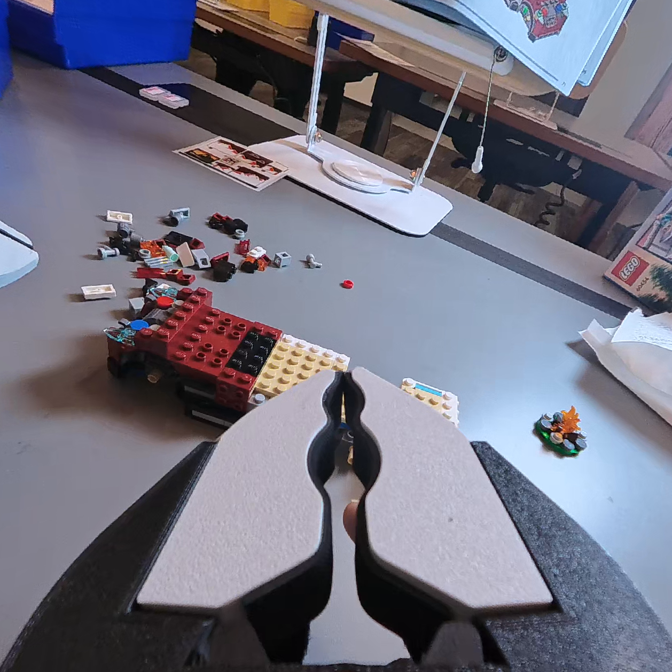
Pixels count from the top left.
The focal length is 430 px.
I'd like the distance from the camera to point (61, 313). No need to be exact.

The camera is 24 cm from point (61, 313).

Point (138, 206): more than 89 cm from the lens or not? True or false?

false

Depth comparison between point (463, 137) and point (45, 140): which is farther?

I'd go with point (463, 137).

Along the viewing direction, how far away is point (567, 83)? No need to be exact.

Its depth is about 41 cm.

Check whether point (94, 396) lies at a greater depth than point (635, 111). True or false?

false

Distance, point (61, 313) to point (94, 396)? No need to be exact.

roughly 7 cm

